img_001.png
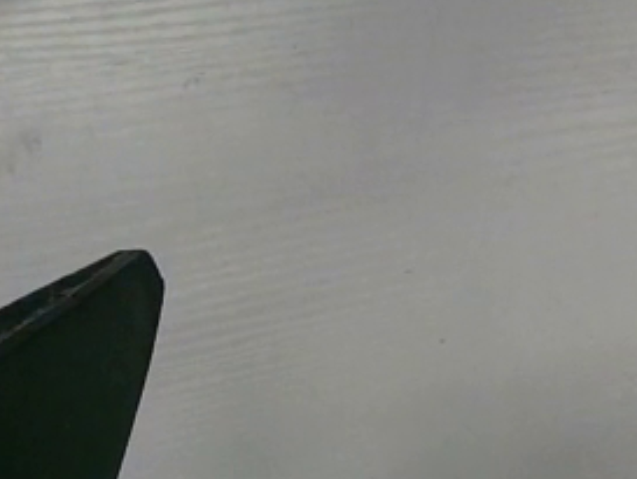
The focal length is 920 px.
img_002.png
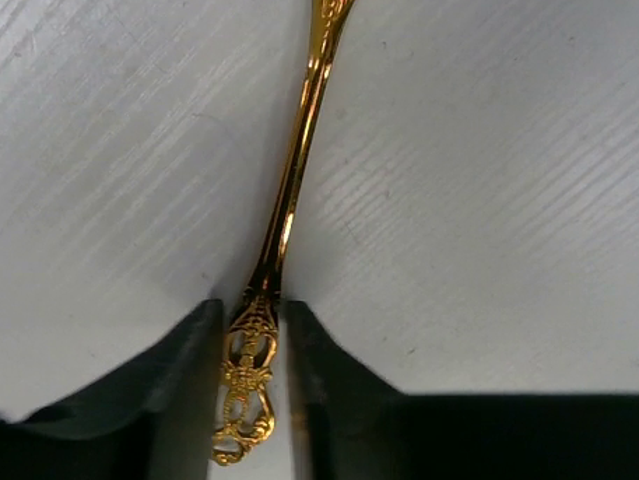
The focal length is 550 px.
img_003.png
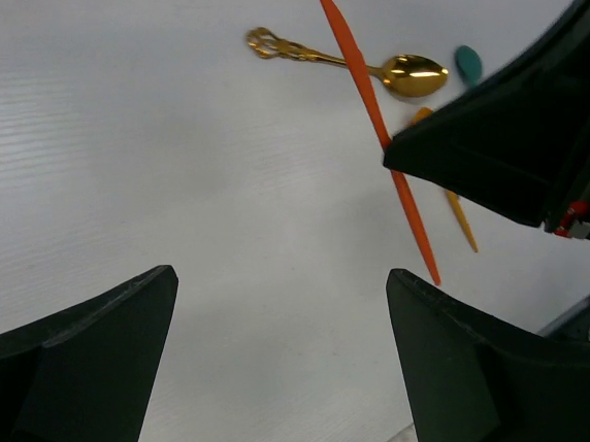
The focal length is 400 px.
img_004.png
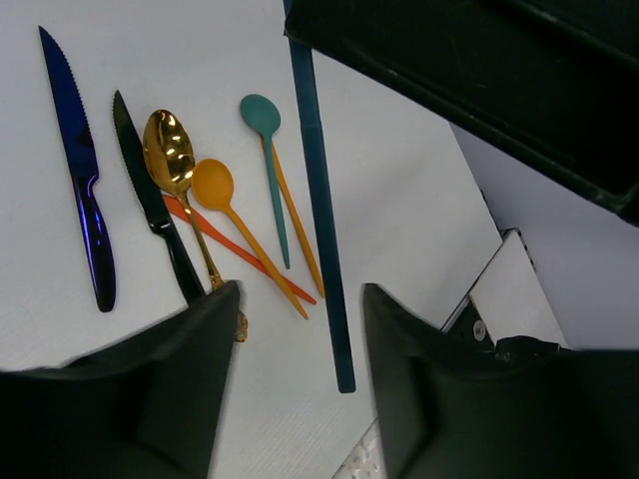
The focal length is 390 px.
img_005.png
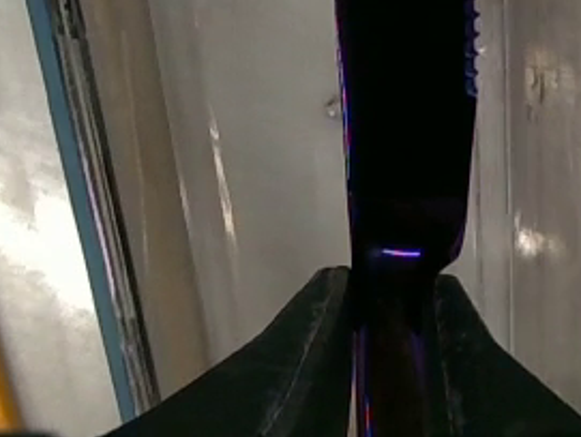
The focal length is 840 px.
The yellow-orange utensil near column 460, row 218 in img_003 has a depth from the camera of 43.4 cm.
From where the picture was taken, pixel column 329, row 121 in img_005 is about 18.4 cm away.
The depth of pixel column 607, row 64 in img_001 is 30.8 cm.
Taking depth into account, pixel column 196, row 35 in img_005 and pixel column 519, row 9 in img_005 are 6.9 cm apart.
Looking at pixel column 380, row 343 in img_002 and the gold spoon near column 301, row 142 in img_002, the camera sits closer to the gold spoon near column 301, row 142 in img_002.
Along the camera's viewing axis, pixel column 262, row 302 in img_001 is 30.9 cm out.
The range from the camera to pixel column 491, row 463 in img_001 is 31.2 cm.
